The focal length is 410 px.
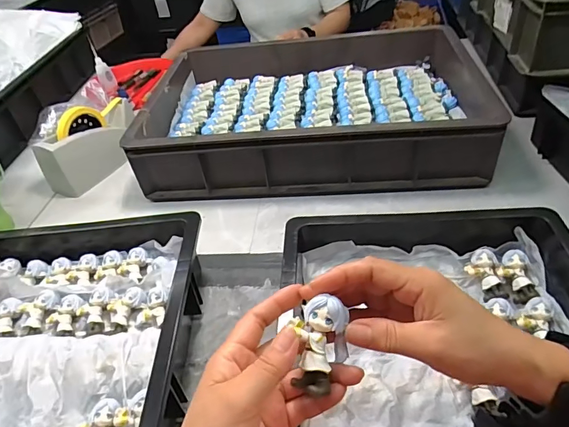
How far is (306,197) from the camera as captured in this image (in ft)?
2.128

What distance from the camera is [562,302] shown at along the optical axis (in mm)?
422

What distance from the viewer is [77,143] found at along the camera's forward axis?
68.1 centimetres

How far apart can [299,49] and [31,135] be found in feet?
1.873

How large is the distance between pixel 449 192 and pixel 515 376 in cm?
41.4

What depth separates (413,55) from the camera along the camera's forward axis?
0.802 metres

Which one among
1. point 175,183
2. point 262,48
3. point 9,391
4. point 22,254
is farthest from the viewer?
point 262,48

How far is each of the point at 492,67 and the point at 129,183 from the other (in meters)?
0.715

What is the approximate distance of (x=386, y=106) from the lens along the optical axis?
70.6 cm

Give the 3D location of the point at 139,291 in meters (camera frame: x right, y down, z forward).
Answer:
(-0.165, 0.089, 0.466)

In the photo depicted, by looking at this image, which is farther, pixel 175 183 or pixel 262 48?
pixel 262 48

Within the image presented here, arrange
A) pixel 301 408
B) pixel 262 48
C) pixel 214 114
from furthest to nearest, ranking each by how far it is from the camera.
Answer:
pixel 262 48, pixel 214 114, pixel 301 408

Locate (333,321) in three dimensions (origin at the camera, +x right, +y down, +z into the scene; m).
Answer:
(0.031, 0.069, 0.264)

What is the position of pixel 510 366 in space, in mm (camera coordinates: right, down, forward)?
(137, 93, 249)

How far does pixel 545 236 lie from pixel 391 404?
0.244m

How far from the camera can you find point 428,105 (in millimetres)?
687

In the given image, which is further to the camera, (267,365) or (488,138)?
(488,138)

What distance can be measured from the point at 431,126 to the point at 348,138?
11.3 centimetres

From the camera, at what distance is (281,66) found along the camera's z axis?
2.818 ft

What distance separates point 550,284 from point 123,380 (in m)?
0.453

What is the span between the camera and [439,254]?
47.8 centimetres

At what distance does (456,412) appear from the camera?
1.201 feet

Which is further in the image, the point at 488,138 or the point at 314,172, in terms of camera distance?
the point at 314,172
